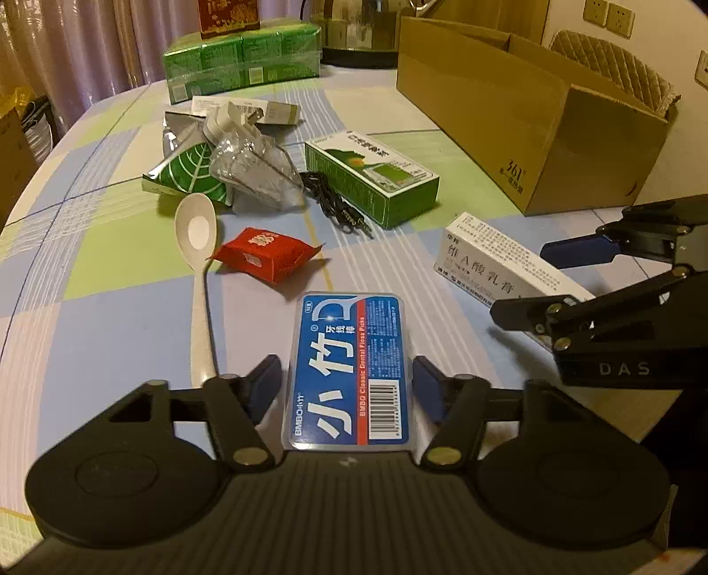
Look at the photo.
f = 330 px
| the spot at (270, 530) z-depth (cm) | 4.1 |
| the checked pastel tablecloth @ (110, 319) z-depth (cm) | 18.8 |
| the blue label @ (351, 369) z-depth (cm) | 13.5 |
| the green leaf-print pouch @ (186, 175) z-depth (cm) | 24.5 |
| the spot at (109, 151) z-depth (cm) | 35.2 |
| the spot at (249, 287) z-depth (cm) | 21.0 |
